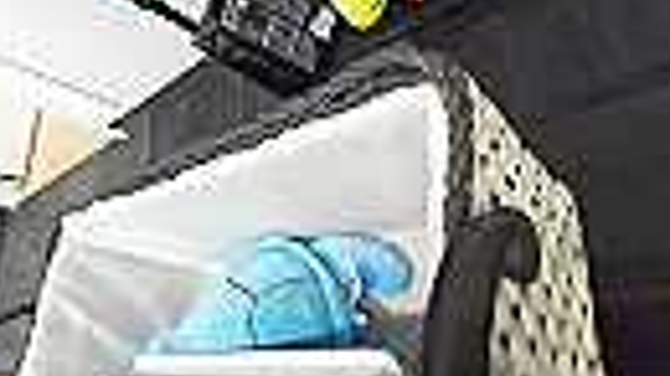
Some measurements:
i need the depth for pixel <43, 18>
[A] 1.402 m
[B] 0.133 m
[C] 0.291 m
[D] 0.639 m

[A] 1.402 m

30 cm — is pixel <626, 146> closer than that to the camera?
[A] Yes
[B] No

[B] No

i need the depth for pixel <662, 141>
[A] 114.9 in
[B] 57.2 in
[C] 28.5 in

[C] 28.5 in

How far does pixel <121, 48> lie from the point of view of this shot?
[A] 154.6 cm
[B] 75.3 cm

[A] 154.6 cm

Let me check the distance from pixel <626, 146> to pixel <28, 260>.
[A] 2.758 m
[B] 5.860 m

[A] 2.758 m

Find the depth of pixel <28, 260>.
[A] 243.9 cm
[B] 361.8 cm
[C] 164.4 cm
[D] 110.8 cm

[A] 243.9 cm

